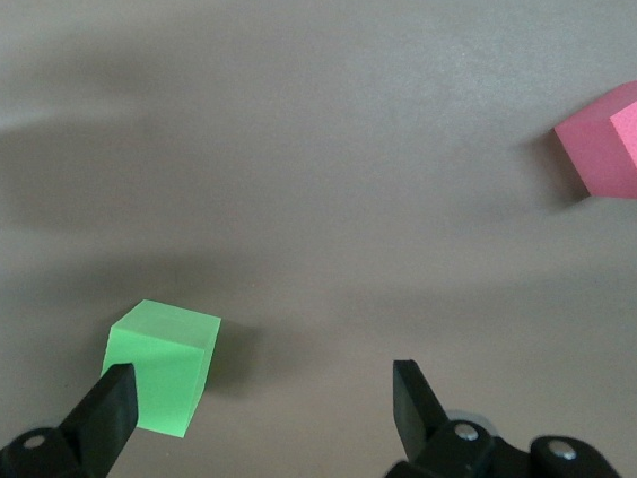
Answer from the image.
Query: To move the pink block at (607,139) farther from the middle of the picture, which way would it have to go, left or right?
Result: right
Query: To keep the pink block at (607,139) from colliding with the green block at (168,341), which sideways direction in the image should it not be moved, right or left?
Result: left
